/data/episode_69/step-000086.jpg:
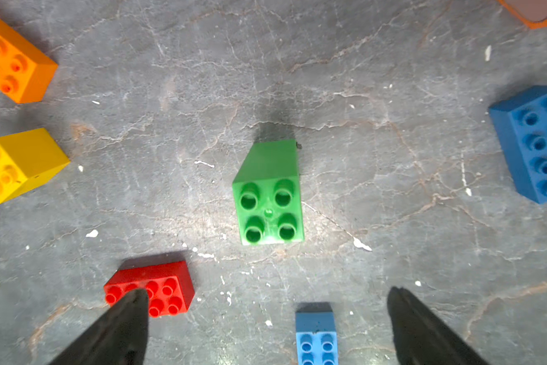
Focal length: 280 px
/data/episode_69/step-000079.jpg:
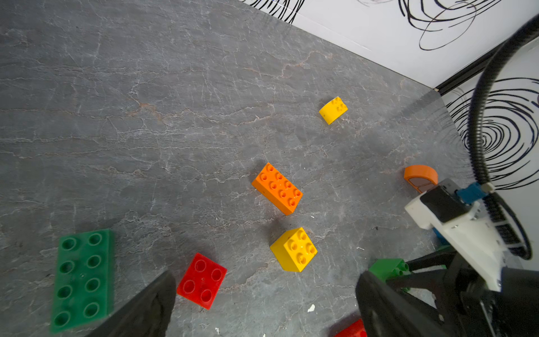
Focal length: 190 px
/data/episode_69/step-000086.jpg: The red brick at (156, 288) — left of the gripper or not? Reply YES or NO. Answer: YES
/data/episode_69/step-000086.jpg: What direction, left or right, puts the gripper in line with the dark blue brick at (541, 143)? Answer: right
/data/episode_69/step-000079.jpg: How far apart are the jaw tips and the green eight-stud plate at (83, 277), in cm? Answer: 15.3
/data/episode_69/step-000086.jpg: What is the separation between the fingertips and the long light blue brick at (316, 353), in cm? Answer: 16.4
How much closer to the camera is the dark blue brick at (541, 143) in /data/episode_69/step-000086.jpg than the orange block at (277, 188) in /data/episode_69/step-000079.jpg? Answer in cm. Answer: 7.1
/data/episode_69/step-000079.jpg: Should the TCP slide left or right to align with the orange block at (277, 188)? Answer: right
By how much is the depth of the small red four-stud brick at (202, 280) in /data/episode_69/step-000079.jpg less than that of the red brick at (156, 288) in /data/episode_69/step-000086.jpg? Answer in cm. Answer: 5.9
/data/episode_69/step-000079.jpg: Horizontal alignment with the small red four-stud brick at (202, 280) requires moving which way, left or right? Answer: left
